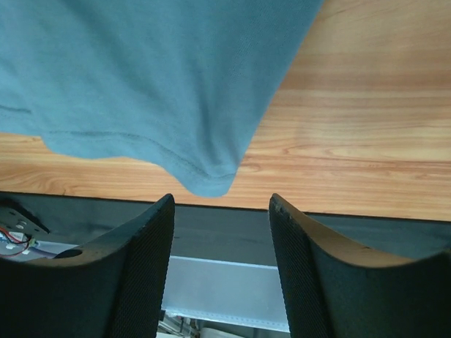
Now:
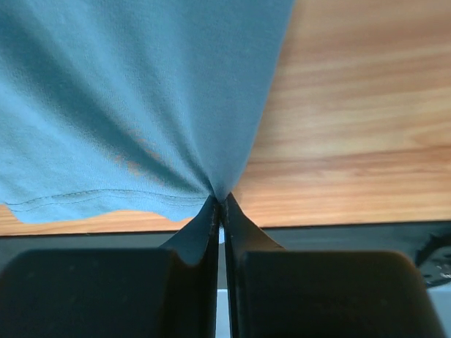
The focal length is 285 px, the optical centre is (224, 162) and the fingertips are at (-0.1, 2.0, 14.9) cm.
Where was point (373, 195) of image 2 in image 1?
[424, 196]
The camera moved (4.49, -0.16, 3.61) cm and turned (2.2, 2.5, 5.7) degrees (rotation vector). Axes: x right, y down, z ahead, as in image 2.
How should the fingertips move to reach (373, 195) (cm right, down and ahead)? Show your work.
Same point in image 1: (424, 196)
Lens distortion: small, but the shift is too small to rely on once the turn is undone
Depth by eye ≈ 15.3 cm
Right of the camera = (x - centre x) × depth / focal length = (373 - 224) × 15.3 / 285 = 8.0 cm
Down from the camera = (y - centre y) × depth / focal length = (195 - 162) × 15.3 / 285 = 1.8 cm
From the fingertips = (right, down, depth) - fingertips = (8.0, 1.8, 15.3) - (-0.1, 2.0, 14.9) = (8.1, -0.2, 0.4) cm
Would closing now pinch that exact spot? no
